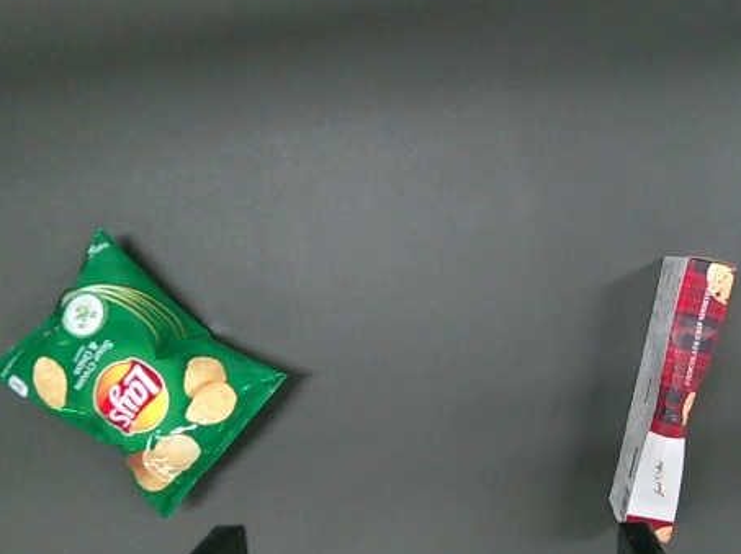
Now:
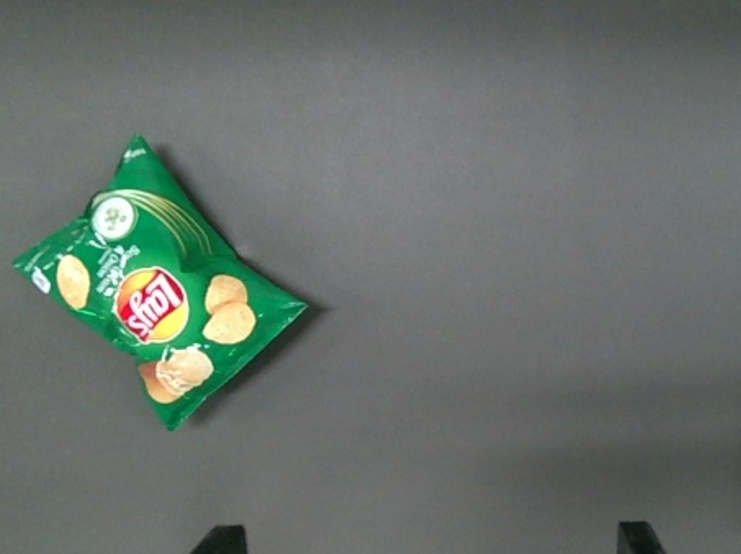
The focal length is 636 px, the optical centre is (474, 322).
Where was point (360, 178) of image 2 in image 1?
[324, 243]
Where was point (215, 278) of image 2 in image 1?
[191, 361]
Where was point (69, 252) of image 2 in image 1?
[43, 354]
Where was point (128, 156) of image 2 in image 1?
[92, 251]
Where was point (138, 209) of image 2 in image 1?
[107, 303]
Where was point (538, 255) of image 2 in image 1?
[508, 295]
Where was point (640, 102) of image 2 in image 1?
[586, 134]
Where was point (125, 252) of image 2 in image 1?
[98, 347]
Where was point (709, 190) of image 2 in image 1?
[664, 210]
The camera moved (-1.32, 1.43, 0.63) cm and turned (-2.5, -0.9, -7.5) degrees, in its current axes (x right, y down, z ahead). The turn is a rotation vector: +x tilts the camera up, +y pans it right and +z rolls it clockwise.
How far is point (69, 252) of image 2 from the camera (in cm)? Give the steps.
Same point in image 1: (43, 354)
Lens distortion: small
Corrected for the turn = (43, 354) rotated by (2.5, 0.9, 7.5) degrees = (58, 271)
Shift in y = 271 − 252 = 19 px
Pixels from centre = 271 − 322 = -51 px
Depth = (focal length × move down − pixels from centre × move ahead) ÷ shift = (636 × 1.43 − (-51) × 0.63) ÷ 19 = (909.48 − (-32.13)) ÷ 19 = 941.61 ÷ 19 = 49.6 cm
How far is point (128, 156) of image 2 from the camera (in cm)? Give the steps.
Same point in image 1: (92, 251)
Lens distortion: small
Corrected for the turn = (92, 251) rotated by (2.5, 0.9, 7.5) degrees = (117, 175)
Shift in y = 175 − 156 = 19 px
Pixels from centre = 175 − 322 = -147 px
Depth = (focal length × move down − pixels from centre × move ahead) ÷ shift = (636 × 1.43 − (-147) × 0.63) ÷ 19 = (909.48 − (-92.61)) ÷ 19 = 1002.09 ÷ 19 = 52.7 cm
